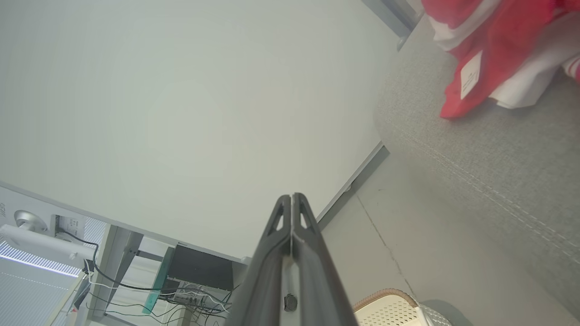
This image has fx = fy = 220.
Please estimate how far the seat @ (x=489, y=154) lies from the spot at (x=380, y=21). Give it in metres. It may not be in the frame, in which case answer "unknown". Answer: 0.553
